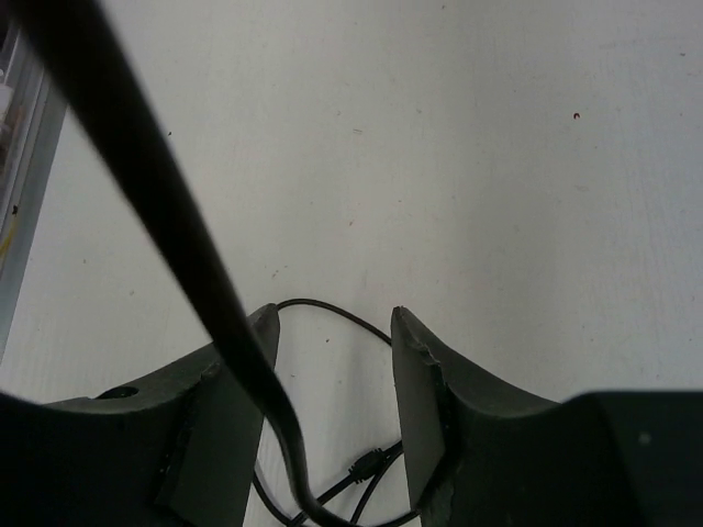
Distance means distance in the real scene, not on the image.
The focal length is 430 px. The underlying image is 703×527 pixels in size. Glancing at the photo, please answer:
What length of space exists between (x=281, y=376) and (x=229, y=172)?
0.446 feet

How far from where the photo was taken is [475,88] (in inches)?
11.80

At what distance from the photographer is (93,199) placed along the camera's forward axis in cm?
27.7

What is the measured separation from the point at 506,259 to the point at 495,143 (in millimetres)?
82

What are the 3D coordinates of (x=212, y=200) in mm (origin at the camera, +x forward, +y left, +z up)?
(277, 90, 45)

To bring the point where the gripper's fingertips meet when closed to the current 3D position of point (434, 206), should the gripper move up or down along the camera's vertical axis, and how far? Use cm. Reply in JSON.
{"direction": "up", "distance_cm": 5.7}

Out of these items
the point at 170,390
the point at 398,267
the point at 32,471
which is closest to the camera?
the point at 32,471

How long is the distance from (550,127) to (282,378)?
0.240 metres

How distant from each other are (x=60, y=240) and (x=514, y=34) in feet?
1.127

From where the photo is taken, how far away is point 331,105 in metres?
0.296

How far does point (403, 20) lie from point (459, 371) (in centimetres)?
30.7

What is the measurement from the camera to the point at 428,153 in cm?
28.5

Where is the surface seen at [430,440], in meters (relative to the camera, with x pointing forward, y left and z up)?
(0.088, -0.016, -0.035)

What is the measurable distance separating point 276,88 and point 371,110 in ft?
0.227

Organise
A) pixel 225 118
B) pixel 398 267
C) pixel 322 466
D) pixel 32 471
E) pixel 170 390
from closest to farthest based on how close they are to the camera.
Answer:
pixel 32 471 < pixel 170 390 < pixel 322 466 < pixel 398 267 < pixel 225 118

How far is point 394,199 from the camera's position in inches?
10.86

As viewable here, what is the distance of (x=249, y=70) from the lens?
0.305m

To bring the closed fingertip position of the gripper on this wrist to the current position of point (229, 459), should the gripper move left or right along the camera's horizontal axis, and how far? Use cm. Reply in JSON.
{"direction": "left", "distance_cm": 2.0}

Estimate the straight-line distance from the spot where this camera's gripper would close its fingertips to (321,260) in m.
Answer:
0.118

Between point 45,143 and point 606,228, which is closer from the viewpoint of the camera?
point 606,228

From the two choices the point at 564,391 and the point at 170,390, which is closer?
the point at 170,390

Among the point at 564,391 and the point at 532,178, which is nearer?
the point at 564,391

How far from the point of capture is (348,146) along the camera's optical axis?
28.7cm

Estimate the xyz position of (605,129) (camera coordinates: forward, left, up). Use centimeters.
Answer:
(29.0, -17.3, 9.6)

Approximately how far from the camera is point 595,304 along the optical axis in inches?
10.06

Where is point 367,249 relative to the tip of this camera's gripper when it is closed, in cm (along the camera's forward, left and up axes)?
(11.7, -1.6, 2.9)

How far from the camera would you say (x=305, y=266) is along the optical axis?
263 millimetres
